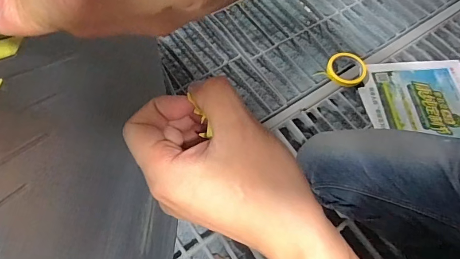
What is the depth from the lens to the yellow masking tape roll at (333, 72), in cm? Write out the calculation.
Edge pixels: (313, 75), (367, 74)
Physical span across the view ≈ 13.9 cm
Span in pixels = sqrt((367 - 313)^2 + (75 - 74)^2) = 54 px
Focal length ≈ 360 px
Depth = focal length * physical span / span in pixels = 360 * 13.9 / 54 = 92.7 cm
